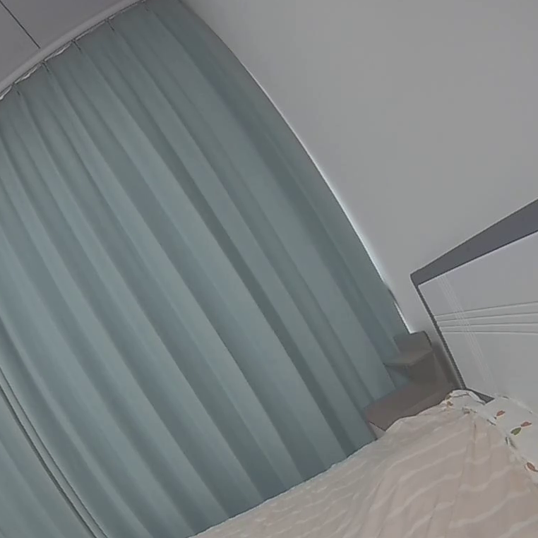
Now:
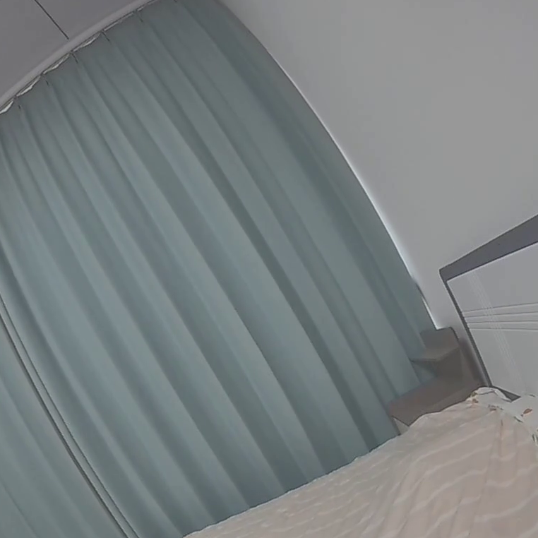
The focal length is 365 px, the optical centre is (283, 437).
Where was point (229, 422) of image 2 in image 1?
[205, 432]
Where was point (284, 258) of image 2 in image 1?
[256, 266]
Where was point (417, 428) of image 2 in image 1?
[393, 432]
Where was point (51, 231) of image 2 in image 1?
[22, 243]
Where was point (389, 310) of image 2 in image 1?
[362, 315]
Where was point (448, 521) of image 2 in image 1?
[424, 527]
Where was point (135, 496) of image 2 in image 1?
[113, 510]
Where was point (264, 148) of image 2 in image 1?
[235, 156]
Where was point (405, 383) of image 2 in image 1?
[380, 388]
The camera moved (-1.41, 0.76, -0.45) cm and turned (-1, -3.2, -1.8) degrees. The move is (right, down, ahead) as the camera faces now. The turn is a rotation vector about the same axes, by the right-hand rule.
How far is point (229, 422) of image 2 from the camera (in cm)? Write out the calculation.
Match in image 1: (205, 432)
Lens distortion: small
Without the rotation = (205, 432) rotated by (1, 3.2, 1.8) degrees = (226, 424)
Shift in x = 226 − 229 = -3 px, too small to triangulate
Depth ≈ 160.1 cm
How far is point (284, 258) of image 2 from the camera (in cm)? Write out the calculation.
Match in image 1: (256, 266)
Lens distortion: too large to triangulate
Depth ≈ 144.3 cm
